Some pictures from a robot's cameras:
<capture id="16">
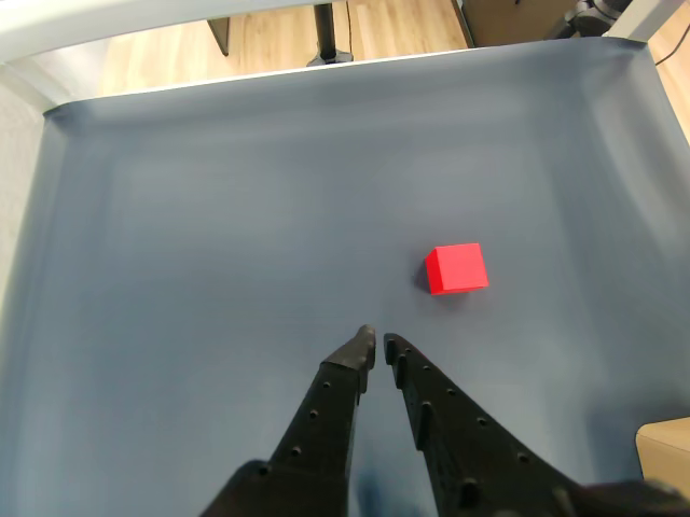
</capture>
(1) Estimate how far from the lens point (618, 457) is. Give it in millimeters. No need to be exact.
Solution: 215mm
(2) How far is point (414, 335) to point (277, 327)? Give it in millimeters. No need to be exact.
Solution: 130mm
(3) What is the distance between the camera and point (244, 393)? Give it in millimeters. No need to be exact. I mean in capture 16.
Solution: 243mm
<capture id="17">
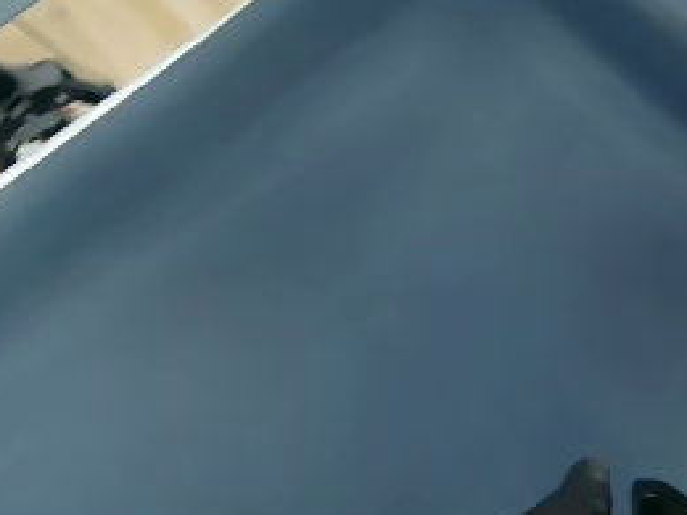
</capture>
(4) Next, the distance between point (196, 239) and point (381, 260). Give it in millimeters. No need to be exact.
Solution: 49mm
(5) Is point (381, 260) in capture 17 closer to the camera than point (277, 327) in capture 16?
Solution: Yes
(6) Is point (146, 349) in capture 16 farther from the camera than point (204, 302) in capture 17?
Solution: Yes
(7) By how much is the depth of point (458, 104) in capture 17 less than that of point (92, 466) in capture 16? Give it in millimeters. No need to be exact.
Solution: 52mm
